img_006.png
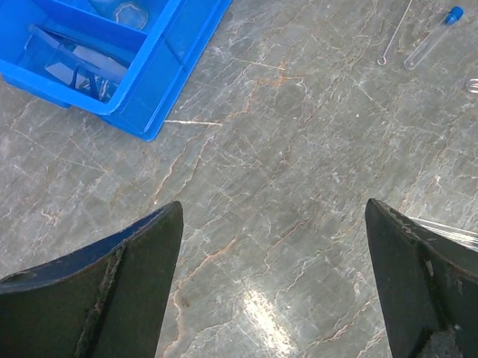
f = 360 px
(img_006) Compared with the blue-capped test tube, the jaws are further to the left in the image.
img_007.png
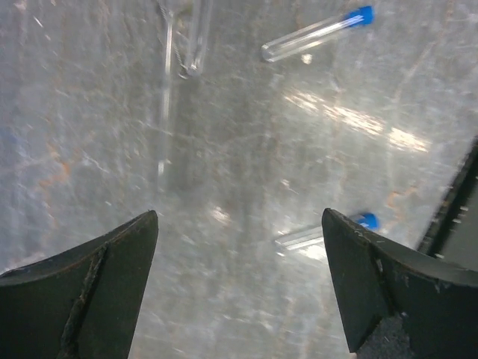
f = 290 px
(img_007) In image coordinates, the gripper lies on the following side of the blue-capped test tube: left.
